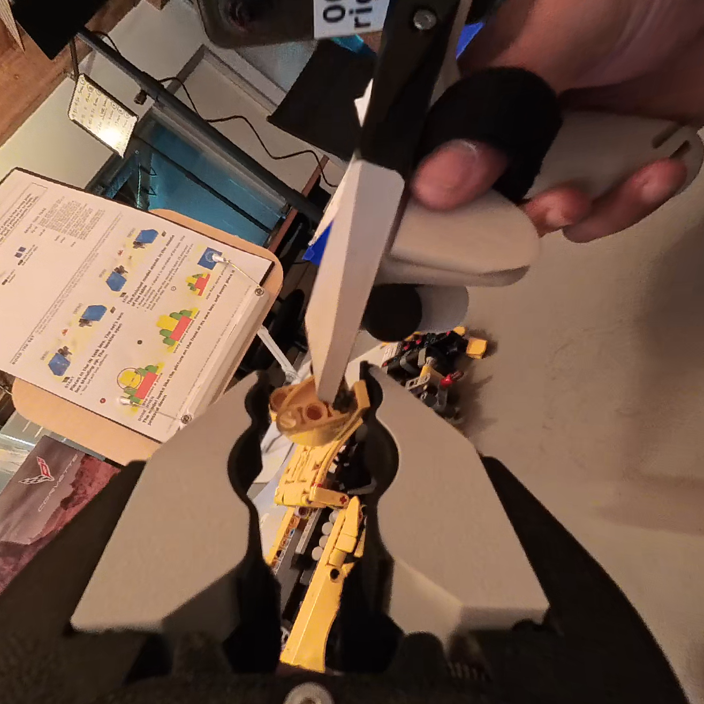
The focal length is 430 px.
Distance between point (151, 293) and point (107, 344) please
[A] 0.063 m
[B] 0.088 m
[B] 0.088 m

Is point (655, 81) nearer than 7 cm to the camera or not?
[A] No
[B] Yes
[A] No

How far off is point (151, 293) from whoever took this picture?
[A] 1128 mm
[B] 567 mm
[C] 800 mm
[B] 567 mm

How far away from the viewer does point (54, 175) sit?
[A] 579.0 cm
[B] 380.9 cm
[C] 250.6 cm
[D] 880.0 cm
[B] 380.9 cm

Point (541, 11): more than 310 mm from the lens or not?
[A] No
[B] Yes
[A] No

